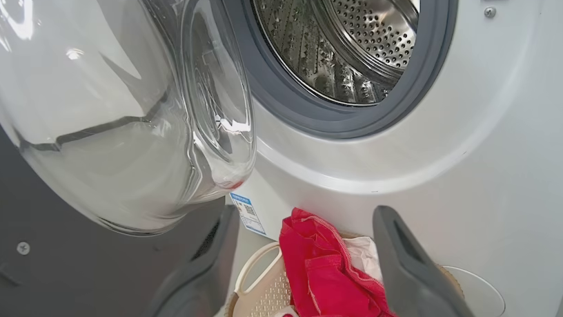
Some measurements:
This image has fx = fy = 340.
Calculate the distance from the surface at (x=362, y=224) to the surface at (x=400, y=192). [inches] Roughly is fine. Number only.
Answer:
4
Taking depth into account, what's the distance between the surface at (x=412, y=213) and the surface at (x=265, y=37), in inches? Roughly is fine. Number only.
Answer:
14
Give the 3D distance separating the surface at (x=415, y=141) and the surface at (x=504, y=256). [inches] Roughly is fine. Number only.
Answer:
7
